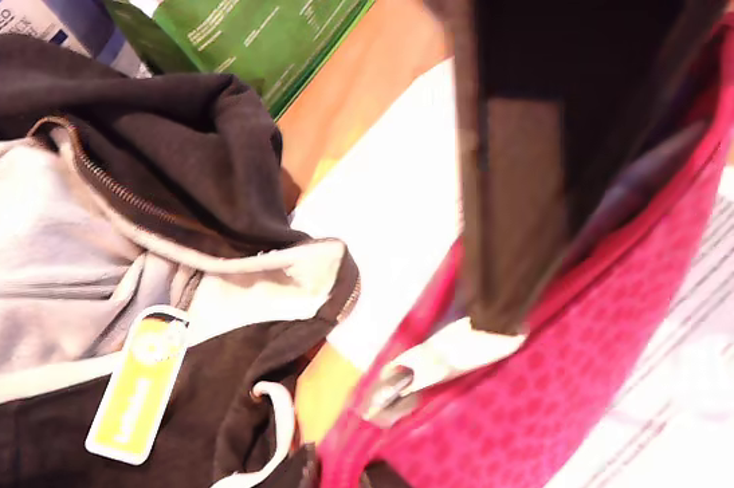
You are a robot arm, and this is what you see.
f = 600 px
If the camera swivels sideways, in which direction, right or left, is the bag at [485, 436] lost before it is ever centred? Left
To tow the bag at [485, 436] further from the centre of the photo, which side of it should the rope be tied to, left or right? Right
